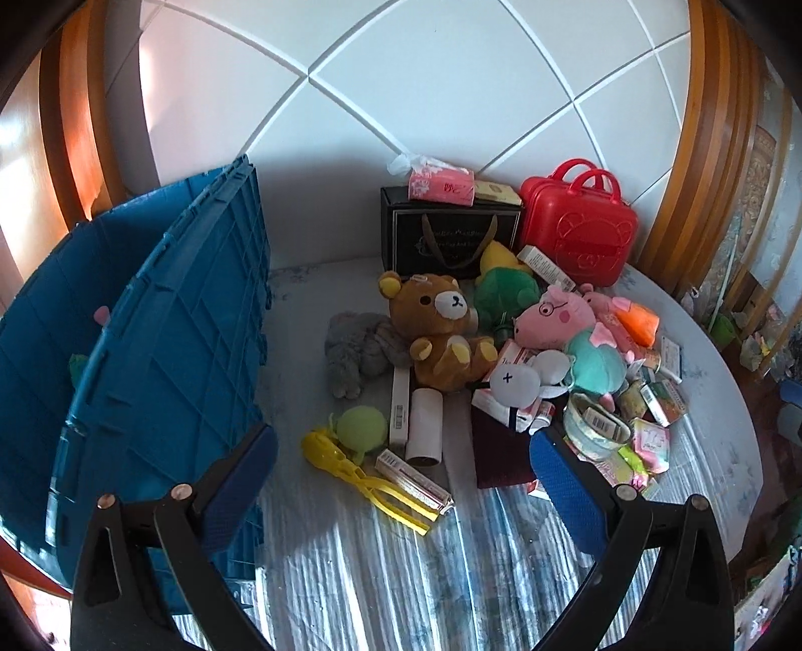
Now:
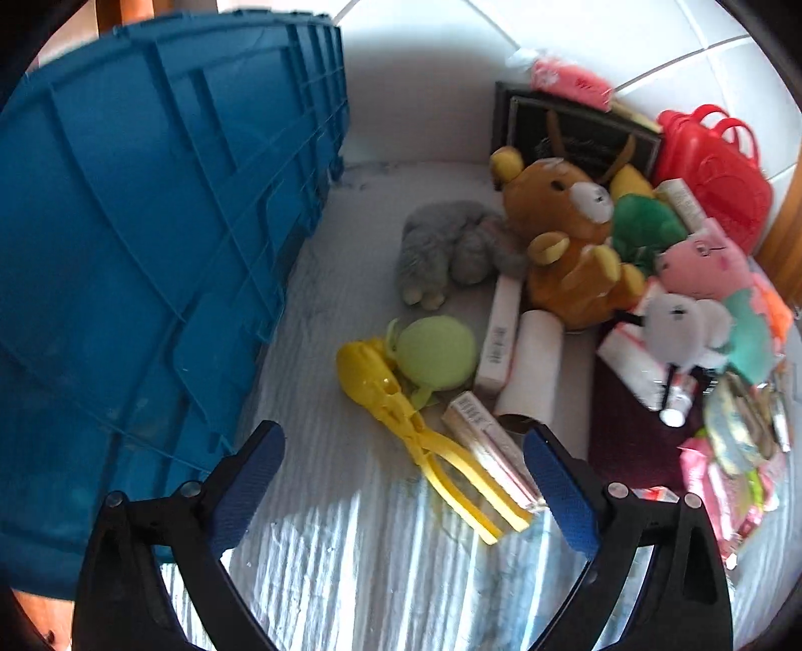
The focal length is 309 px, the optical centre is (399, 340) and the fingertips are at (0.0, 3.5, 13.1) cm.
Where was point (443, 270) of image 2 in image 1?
[356, 373]
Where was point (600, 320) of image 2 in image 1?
[469, 382]
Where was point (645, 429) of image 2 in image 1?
[515, 446]
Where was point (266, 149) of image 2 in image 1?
[239, 324]
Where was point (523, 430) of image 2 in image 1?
[426, 464]
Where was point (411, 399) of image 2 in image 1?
[353, 460]
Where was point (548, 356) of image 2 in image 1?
[434, 415]
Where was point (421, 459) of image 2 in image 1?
[368, 494]
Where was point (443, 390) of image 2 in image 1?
[371, 451]
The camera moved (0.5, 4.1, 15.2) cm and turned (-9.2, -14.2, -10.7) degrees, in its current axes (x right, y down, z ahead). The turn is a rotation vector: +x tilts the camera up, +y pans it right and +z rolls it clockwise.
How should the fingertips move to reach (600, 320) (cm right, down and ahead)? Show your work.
Match in image 1: (469, 382)
Lens distortion: too large to triangulate
Depth ~ 25.1 cm
Right of the camera ~ 19.3 cm
Down from the camera ~ -1.9 cm
Offset = (right, down, depth) - fingertips = (19.3, -1.9, 25.1) - (0.0, 3.5, 13.1) = (19.3, -5.4, 12.0) cm
Is that point where the fingertips would close? no
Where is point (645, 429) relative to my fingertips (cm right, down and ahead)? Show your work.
Match in image 1: (515, 446)
Lens distortion: too large to triangulate
Depth ~ 20.3 cm
Right of the camera ~ 22.1 cm
Down from the camera ~ 8.0 cm
Offset = (right, down, depth) - fingertips = (22.1, 8.0, 20.3) - (0.0, 3.5, 13.1) = (22.1, 4.5, 7.2) cm
Is that point where the fingertips would close? no
